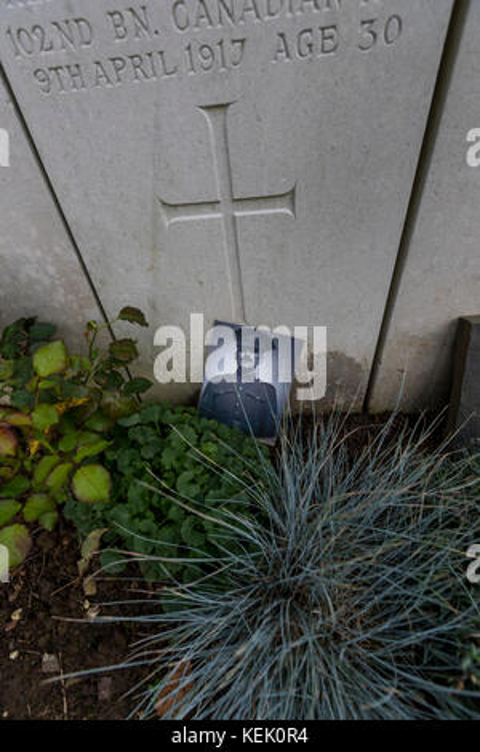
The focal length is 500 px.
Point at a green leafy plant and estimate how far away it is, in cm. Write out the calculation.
Position in the image: (172, 472)
Edge pixels: (103, 564), (228, 428)
Span in the image = √((228 − 103)² + (564 − 428)²) = 185 px
Actual span ≈ 24.1 cm
Depth = focal length × actual span ÷ span in the image = 500 × 24.1 ÷ 185 = 65.1 cm
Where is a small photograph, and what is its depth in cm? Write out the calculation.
Position in the image: (248, 378)
Edge pixels: (245, 432), (252, 327)
Span in the image = √((252 − 245)² + (432 − 327)²) = 105 px
Actual span ≈ 16.7 cm
Depth = focal length × actual span ÷ span in the image = 500 × 16.7 ÷ 105 = 79.5 cm
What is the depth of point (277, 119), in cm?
60.0
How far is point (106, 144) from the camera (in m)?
0.637
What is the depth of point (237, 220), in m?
0.690
